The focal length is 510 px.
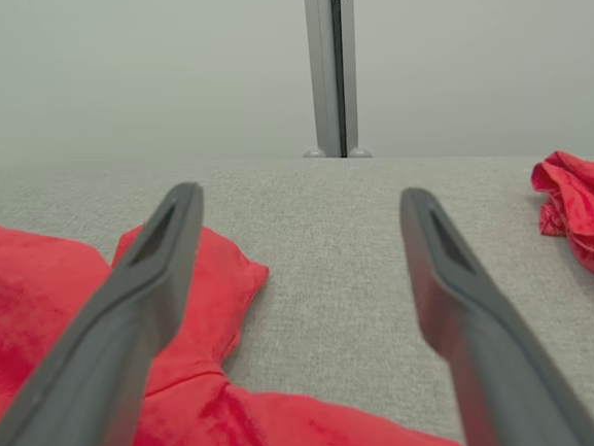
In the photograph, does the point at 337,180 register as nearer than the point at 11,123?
Yes

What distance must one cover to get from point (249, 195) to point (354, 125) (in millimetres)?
390

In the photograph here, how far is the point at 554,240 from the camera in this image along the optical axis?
33.2 centimetres

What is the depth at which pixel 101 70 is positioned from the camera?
2.643 feet

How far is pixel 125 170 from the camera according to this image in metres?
0.52

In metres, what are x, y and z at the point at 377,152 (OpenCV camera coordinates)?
(0.127, -0.113, 0.790)

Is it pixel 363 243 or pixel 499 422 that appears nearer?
pixel 499 422

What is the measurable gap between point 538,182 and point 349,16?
427 mm

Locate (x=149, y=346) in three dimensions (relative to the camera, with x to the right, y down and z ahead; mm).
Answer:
(-23, 19, 81)

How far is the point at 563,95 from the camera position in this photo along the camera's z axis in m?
0.68

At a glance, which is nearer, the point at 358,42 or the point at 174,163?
the point at 174,163

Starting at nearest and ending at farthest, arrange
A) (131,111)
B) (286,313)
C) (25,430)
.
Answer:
(25,430)
(286,313)
(131,111)

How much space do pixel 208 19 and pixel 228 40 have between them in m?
0.04

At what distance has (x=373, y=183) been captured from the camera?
431mm

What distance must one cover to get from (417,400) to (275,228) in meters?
0.17

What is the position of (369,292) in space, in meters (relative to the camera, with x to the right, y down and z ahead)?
(0.043, 0.040, 0.304)

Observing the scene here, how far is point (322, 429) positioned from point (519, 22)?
0.64 m

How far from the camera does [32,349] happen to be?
228mm

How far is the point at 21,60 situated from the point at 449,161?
73.6 centimetres

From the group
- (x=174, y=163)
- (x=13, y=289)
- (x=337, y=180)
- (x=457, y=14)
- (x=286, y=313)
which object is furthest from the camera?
(x=457, y=14)

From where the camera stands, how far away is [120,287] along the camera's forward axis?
0.08 metres

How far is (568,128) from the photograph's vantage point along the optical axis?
702mm

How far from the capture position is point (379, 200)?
0.40m
